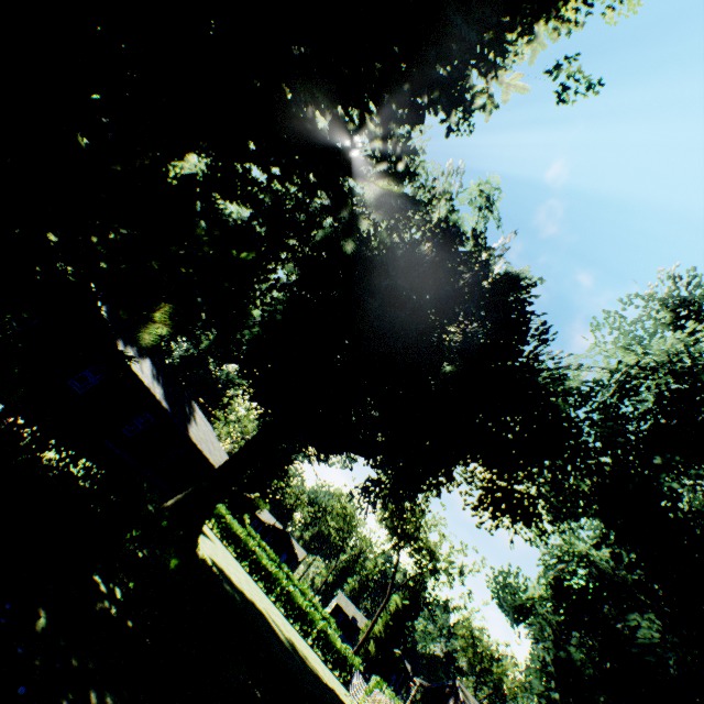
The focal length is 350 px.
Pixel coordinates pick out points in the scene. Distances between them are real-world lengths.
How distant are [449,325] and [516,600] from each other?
24562 mm

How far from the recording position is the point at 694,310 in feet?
67.3

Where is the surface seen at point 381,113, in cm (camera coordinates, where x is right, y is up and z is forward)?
(59, 479, 709)

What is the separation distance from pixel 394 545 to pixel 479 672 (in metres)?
44.1

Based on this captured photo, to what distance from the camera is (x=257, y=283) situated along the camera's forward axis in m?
23.8

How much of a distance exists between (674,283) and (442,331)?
14.4m

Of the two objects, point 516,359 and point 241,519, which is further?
point 241,519

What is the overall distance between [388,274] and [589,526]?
2122 centimetres

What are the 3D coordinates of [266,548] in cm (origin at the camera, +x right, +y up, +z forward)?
(-1309, -3016, 5406)

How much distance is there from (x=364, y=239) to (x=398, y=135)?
14.2m

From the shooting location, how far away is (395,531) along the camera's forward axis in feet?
145

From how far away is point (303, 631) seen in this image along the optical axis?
2950 cm

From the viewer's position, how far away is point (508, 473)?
21938mm

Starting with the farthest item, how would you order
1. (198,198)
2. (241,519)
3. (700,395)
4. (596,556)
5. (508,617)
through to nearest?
(241,519), (198,198), (508,617), (596,556), (700,395)

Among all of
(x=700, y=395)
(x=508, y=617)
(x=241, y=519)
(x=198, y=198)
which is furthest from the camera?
(x=241, y=519)

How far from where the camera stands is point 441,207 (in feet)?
77.9

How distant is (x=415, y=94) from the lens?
682 centimetres

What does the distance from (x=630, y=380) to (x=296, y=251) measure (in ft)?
66.5

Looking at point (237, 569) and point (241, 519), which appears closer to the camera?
point (237, 569)

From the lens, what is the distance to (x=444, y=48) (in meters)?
5.92

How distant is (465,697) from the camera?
3103cm

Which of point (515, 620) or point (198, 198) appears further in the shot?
point (198, 198)

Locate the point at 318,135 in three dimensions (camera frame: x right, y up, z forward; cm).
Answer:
(-41, 261, 425)
